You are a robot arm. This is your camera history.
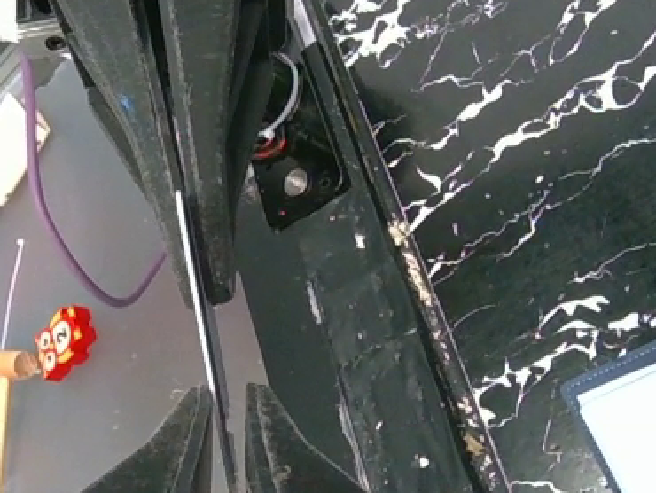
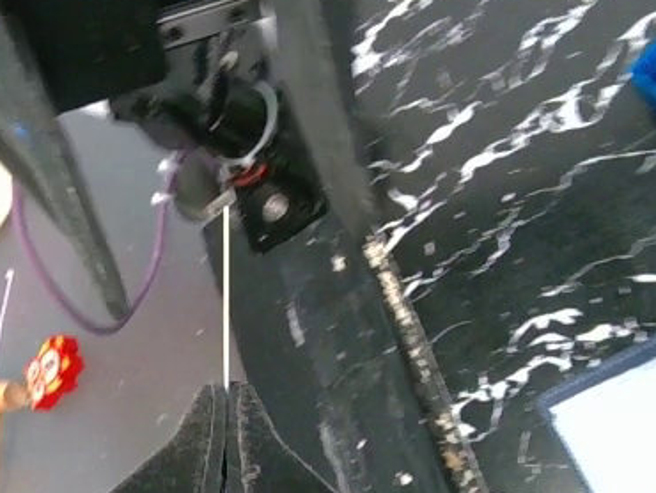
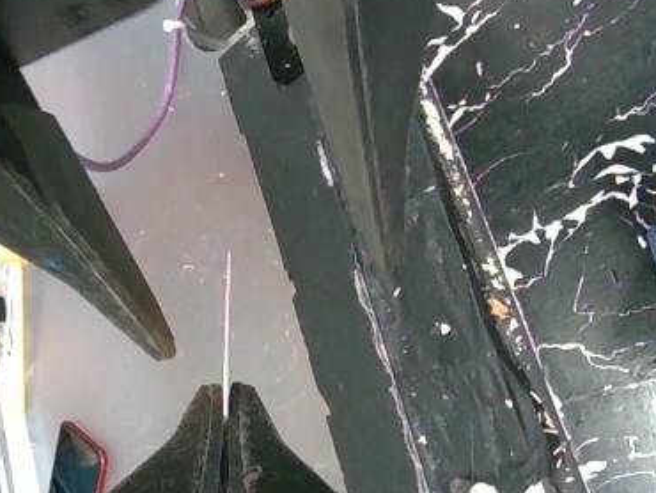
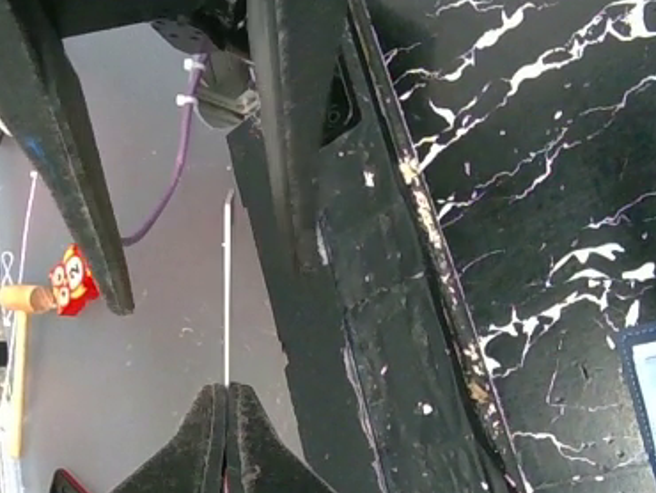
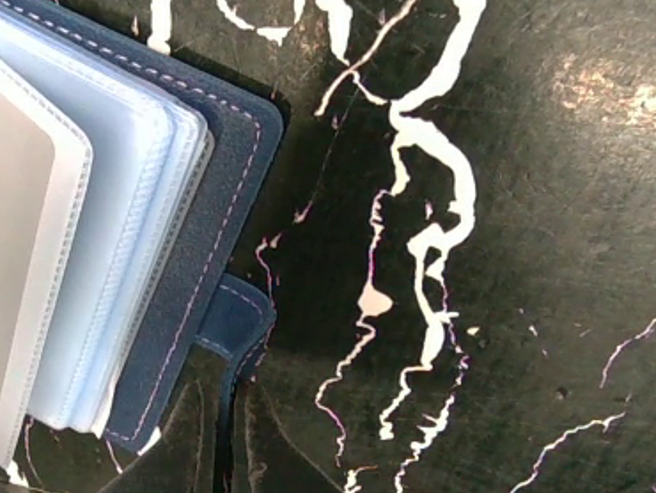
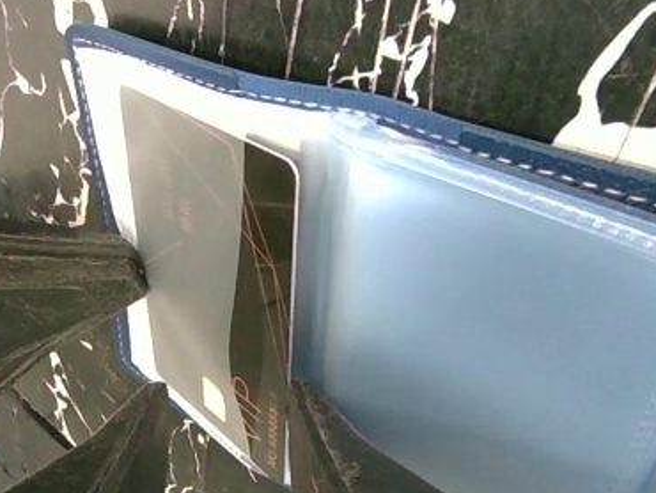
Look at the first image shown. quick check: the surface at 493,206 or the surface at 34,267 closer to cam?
surface at 493,206

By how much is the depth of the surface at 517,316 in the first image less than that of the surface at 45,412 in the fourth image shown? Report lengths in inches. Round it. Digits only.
10

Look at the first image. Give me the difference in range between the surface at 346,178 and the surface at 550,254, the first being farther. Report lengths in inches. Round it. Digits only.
4

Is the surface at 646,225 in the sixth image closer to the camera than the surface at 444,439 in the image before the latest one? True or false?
True

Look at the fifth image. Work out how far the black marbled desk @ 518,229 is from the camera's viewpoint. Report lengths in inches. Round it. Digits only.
6

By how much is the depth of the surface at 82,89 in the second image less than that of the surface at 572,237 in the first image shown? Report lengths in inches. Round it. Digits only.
8

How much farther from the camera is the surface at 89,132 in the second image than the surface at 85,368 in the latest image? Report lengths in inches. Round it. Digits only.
19

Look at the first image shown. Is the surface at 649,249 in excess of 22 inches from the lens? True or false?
False

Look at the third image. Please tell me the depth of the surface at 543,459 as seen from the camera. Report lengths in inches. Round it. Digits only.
14

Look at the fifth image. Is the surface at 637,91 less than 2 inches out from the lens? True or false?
False

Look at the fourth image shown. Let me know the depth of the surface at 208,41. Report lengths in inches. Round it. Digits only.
17

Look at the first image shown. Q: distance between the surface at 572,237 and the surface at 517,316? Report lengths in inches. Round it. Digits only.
2

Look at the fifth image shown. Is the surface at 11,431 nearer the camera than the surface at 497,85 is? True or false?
False

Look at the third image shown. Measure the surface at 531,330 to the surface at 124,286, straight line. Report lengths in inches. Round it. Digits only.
10

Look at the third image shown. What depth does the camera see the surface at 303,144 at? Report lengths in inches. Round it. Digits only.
18

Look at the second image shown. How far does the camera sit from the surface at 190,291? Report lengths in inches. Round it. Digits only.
22

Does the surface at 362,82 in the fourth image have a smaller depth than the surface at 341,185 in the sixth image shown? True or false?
False

